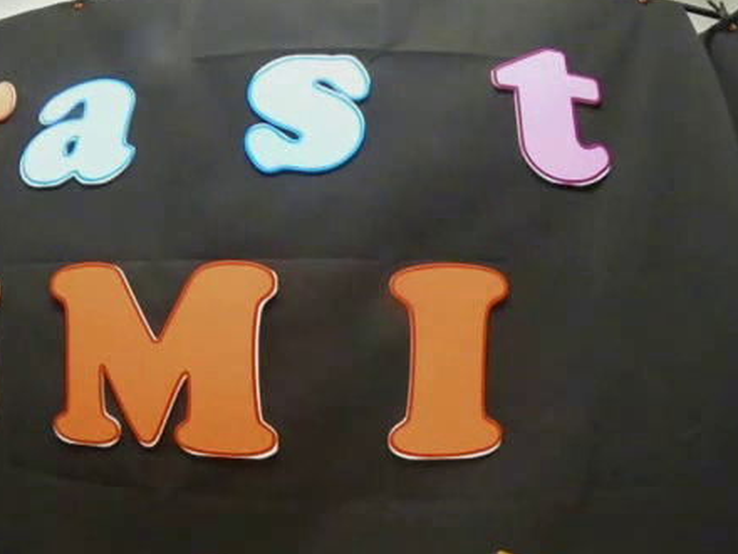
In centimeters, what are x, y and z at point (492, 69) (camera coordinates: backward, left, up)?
(-84.4, -20.9, 40.4)

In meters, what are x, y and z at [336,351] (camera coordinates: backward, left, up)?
(-0.752, 0.046, -0.119)

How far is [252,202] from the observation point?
2.605 ft

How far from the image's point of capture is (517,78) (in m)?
0.843

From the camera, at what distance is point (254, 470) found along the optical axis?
0.720 m

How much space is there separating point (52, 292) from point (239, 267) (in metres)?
0.323

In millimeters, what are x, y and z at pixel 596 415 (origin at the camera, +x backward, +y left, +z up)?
(-735, -344, -229)

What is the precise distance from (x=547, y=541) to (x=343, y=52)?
0.948 m

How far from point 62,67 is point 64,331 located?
0.579 m

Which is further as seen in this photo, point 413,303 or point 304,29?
point 304,29

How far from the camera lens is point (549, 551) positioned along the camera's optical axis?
27.22 inches

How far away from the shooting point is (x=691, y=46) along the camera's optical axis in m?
0.909

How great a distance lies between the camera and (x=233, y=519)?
2.317 ft

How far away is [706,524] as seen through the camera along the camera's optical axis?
2.266 ft

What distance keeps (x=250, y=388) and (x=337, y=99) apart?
527 millimetres

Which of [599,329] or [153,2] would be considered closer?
[599,329]

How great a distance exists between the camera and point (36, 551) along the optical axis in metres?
0.688

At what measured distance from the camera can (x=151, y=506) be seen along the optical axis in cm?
70.9

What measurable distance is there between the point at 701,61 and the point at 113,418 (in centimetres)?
135.2

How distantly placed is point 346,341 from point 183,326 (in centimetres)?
24.1

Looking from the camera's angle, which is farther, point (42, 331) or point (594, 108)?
point (594, 108)
